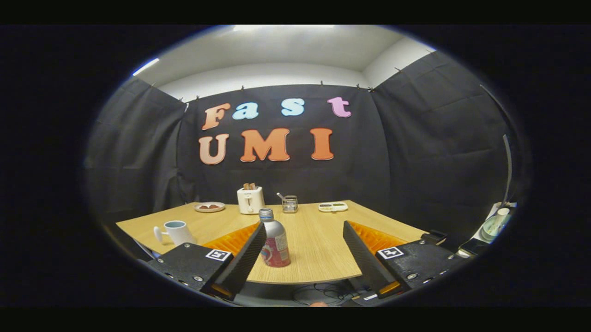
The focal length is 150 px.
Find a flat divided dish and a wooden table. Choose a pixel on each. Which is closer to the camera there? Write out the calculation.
Flat divided dish: pixel (333, 207), depth ≈ 80.0 cm
Wooden table: pixel (318, 258), depth ≈ 32.1 cm
Comparison: 32.1 < 80.0
Closer: wooden table
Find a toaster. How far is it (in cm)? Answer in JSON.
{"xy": [250, 198], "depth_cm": 75.2}
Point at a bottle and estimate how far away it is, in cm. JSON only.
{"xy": [274, 240], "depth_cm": 25.5}
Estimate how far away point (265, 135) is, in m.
1.002
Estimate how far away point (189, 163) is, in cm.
95.8
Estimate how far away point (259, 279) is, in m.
0.223
